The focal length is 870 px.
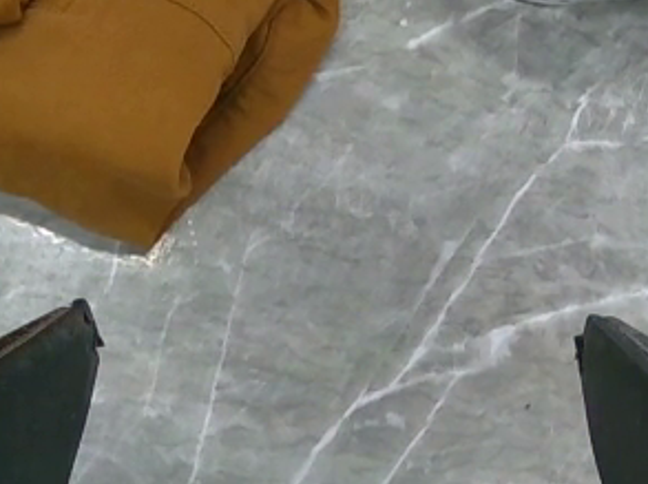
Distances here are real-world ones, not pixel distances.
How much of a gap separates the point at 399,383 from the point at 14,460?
242 mm

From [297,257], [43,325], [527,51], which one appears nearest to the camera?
[43,325]

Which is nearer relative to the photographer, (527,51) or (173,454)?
(173,454)

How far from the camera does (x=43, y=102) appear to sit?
0.255 metres

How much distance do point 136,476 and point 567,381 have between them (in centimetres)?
18.1

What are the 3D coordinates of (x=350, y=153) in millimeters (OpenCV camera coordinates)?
(11, -36, 354)

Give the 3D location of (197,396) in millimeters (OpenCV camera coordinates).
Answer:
(-47, 58, 329)

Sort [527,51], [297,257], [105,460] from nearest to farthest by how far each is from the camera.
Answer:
[105,460]
[297,257]
[527,51]

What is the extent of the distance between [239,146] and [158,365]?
3.48 inches

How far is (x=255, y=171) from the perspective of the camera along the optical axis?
34.4cm

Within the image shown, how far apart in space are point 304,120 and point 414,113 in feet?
0.158

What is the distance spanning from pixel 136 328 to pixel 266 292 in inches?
2.00

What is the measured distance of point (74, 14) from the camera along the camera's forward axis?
10.38 inches

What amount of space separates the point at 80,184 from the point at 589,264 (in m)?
0.222

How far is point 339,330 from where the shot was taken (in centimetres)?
34.5

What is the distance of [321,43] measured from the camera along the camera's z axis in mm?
330

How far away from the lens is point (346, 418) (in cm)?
34.2

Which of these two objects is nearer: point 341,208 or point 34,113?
point 34,113

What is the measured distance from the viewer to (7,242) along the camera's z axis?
12.51 inches

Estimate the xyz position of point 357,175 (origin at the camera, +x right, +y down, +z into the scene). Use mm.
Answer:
(14, -27, 354)

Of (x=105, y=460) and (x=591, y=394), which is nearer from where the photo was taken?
(x=591, y=394)

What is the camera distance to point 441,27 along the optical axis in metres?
0.371

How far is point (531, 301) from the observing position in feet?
1.207
